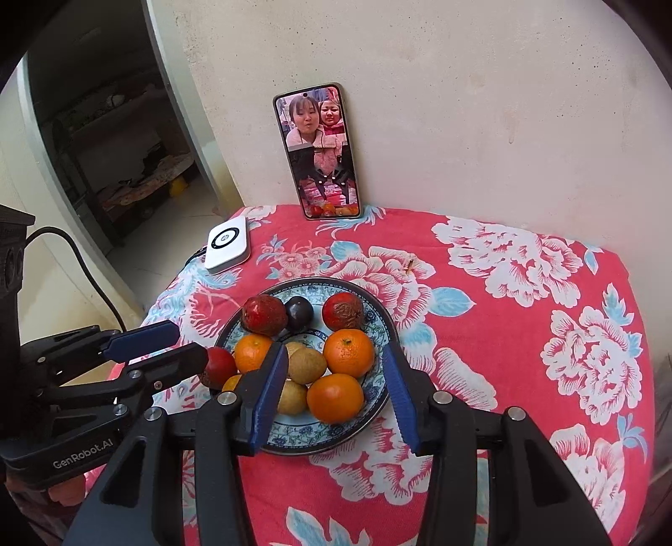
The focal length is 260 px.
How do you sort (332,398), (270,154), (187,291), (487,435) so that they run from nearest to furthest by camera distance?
(487,435) → (332,398) → (187,291) → (270,154)

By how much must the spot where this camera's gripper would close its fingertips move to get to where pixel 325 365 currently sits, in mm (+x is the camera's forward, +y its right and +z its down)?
(26, -8, 15)

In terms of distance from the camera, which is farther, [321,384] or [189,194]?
[189,194]

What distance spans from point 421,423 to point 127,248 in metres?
2.71

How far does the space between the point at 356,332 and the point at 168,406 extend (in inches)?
7.28

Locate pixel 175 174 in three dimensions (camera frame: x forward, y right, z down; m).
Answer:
(2.227, -1.754, -1.173)

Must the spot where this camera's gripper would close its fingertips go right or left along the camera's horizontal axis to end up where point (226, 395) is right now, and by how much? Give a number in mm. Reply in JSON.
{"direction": "left", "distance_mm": 37}

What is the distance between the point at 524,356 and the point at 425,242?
0.486ft

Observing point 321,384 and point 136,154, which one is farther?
point 136,154

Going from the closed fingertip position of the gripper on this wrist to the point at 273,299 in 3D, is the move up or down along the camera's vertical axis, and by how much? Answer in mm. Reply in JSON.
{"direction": "up", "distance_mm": 24}

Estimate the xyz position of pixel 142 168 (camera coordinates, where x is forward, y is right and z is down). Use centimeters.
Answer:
(232.1, -243.7, -142.9)

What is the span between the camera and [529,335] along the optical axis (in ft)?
0.53

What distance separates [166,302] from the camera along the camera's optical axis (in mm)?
268

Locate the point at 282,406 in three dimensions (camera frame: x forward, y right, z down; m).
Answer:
(0.149, -0.034, 0.079)

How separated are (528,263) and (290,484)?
27.6 centimetres

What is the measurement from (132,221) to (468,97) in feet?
10.03

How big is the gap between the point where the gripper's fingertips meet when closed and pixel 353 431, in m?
0.05

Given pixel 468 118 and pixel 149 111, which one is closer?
pixel 468 118

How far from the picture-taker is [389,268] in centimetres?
23.7

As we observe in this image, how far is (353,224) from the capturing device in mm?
296

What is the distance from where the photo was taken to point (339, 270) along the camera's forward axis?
249mm

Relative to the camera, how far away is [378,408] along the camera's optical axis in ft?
0.46

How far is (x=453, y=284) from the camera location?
211mm

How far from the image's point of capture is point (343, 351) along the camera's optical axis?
0.16m

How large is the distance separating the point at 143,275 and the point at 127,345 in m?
1.76

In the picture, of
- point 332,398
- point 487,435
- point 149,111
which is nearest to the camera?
point 487,435

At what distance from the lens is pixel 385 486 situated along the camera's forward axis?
0.12 metres
